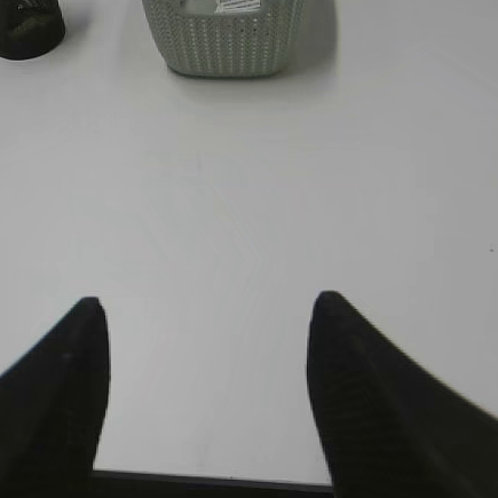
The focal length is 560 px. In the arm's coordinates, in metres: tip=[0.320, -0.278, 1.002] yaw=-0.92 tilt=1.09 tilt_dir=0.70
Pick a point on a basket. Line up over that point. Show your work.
Basket: pixel (199, 41)
Going straight down, the gripper lands: below the image
Offset right in the image: about -0.019 m
Offset up in the image: about 0.364 m
Image right, in the arm's axes = (cos(yaw), sin(yaw)) = (cos(-0.92), sin(-0.92)) = (0.606, -0.796)
Image up, in the arm's axes = (-sin(yaw), cos(yaw)) = (0.796, 0.606)
Move = offset right * image right + offset up * image up = -0.019 * (0.606, -0.796) + 0.364 * (0.796, 0.606) = (0.278, 0.236) m
Goal = tip + move = (0.320, -0.278) + (0.278, 0.236) = (0.598, -0.042) m
Length of the move = sqrt(0.278^2 + 0.236^2) = 0.365 m
Lined up to begin with (within 0.02 m)? 0.365 >= 0.02, so no
